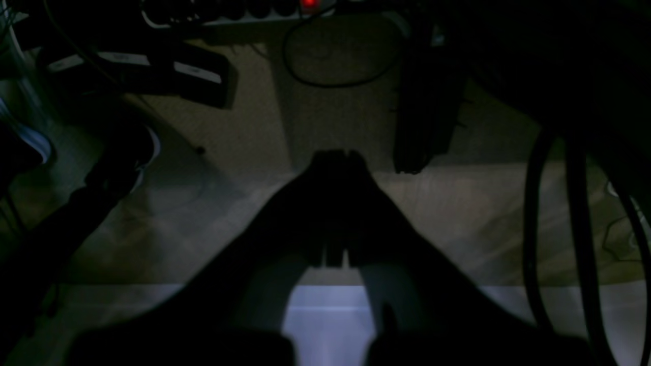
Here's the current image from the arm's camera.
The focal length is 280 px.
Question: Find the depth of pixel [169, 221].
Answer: Around 966 millimeters.

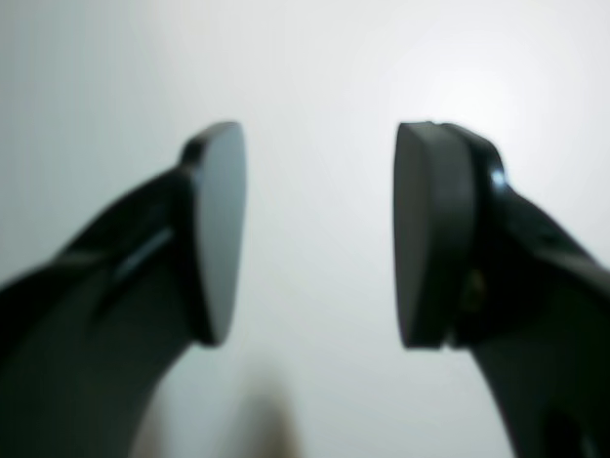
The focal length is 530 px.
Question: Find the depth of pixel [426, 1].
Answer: Around 248 millimeters.

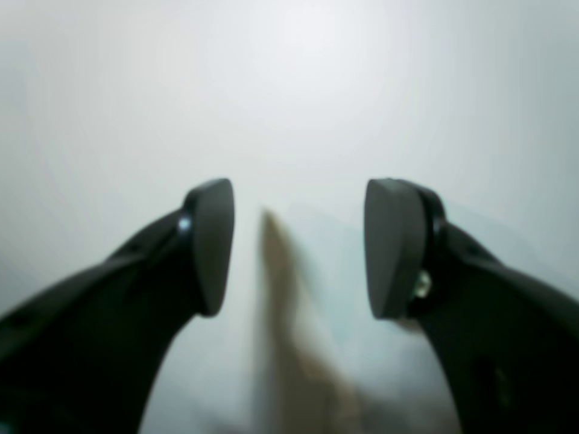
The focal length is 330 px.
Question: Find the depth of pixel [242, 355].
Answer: Around 180 millimeters.

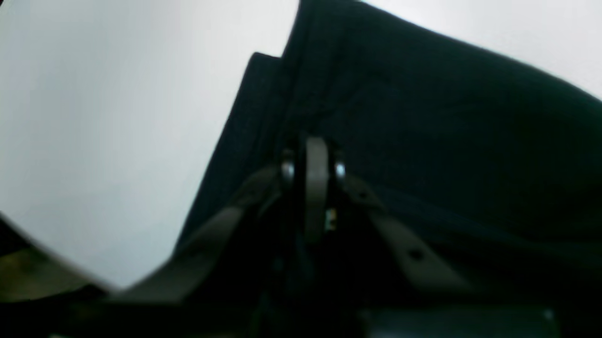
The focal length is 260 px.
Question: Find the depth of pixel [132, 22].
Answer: Around 155 millimeters.

